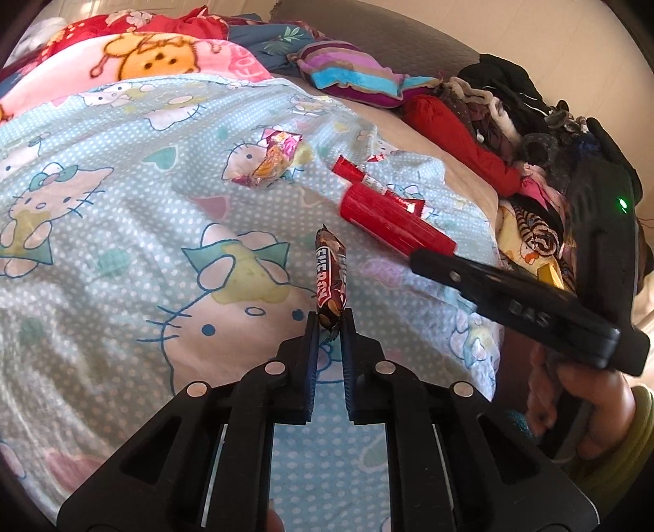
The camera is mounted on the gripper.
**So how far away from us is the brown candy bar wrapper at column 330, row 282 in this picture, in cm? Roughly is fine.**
~12 centimeters

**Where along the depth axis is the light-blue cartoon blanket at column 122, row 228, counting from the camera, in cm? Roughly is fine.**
~12 centimeters

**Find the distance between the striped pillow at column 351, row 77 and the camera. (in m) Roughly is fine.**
~0.56 meters

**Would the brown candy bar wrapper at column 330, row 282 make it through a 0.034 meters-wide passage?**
yes

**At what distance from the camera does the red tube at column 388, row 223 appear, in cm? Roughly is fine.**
~18 centimeters

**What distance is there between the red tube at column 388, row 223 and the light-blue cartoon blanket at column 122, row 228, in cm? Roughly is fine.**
~18 centimeters

